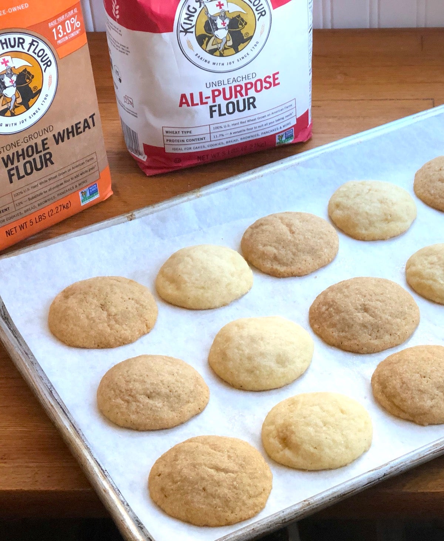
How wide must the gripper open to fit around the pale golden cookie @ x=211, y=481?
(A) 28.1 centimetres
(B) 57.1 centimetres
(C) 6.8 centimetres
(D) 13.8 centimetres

C

